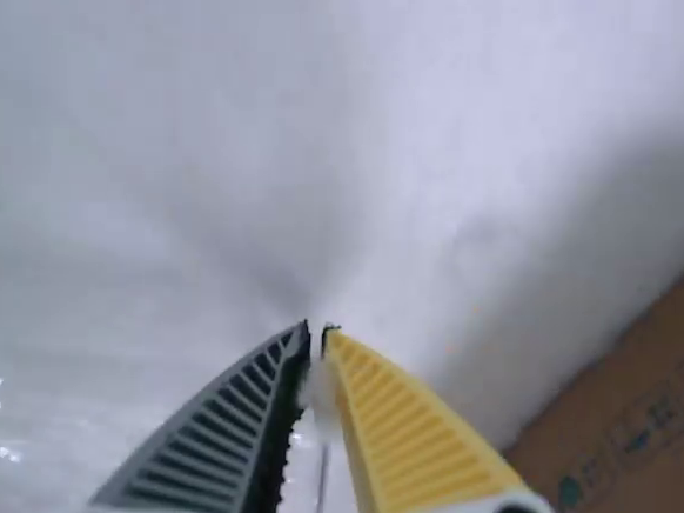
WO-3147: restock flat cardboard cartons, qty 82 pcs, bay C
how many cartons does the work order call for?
82 pcs

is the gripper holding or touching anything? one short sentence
There's a blurry whitish thing between the fingers, but I can't tell if it's actually gripped.

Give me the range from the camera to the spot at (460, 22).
11.7 cm

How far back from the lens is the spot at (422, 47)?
11.9 cm

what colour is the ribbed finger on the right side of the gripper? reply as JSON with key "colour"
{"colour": "yellow"}

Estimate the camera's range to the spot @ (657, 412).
13.9 cm

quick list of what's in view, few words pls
two gripper fingers, white surface, brown printed cardboard

